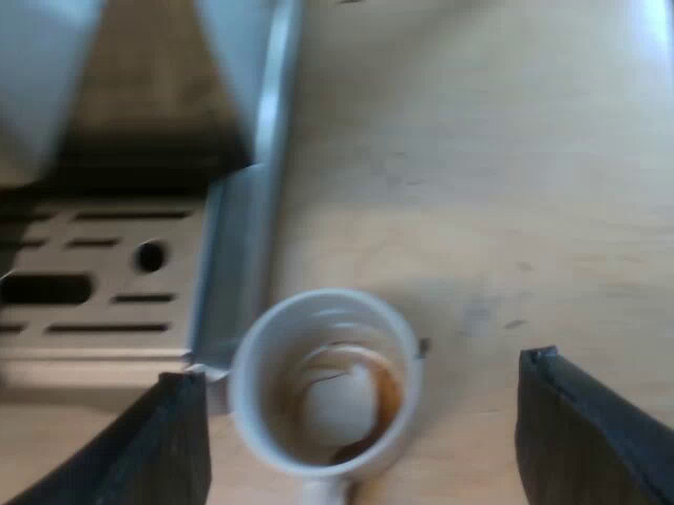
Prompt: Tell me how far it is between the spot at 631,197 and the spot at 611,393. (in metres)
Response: 0.347 m

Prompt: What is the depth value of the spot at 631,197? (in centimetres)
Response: 40.4 cm

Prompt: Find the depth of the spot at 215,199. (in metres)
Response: 0.371 m

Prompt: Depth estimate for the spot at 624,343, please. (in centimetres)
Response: 37.0 cm

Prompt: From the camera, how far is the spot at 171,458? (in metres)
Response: 0.094 m

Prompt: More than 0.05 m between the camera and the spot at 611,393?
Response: yes

